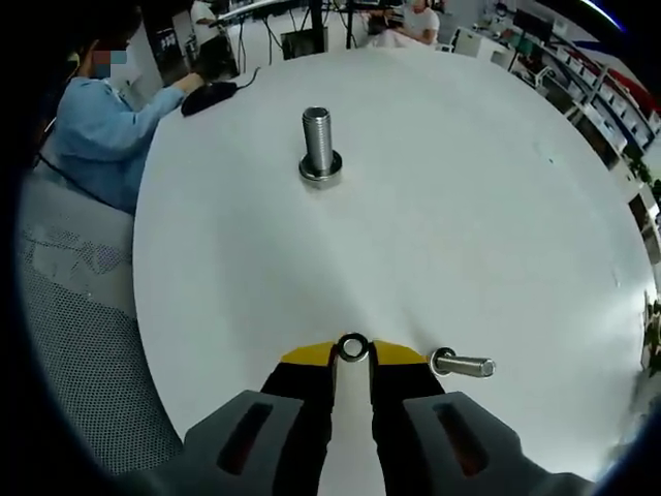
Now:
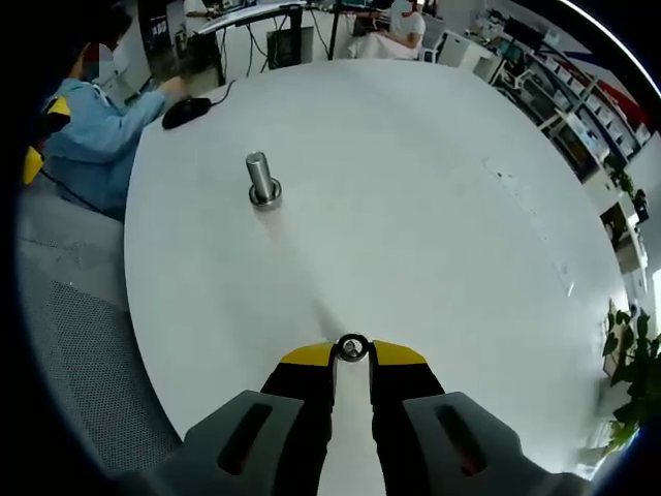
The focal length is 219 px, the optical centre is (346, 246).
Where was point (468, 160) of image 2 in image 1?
[518, 144]
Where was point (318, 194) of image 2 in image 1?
[383, 171]
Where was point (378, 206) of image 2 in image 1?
[451, 185]
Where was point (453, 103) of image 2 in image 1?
[488, 90]
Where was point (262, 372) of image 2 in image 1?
hidden
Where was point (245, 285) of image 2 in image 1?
[299, 285]
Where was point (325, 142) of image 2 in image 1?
[377, 118]
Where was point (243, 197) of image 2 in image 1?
[287, 176]
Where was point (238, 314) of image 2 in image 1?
[290, 325]
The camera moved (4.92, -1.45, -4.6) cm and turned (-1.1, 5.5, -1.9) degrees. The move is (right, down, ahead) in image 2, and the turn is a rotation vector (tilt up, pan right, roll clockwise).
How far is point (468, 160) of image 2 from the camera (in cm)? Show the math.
Match in image 1: (518, 144)
Lens distortion: too large to triangulate
Depth ≈ 30.6 cm
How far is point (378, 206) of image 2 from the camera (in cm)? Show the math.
Match in image 1: (451, 185)
Lens distortion: too large to triangulate
Depth ≈ 24.3 cm
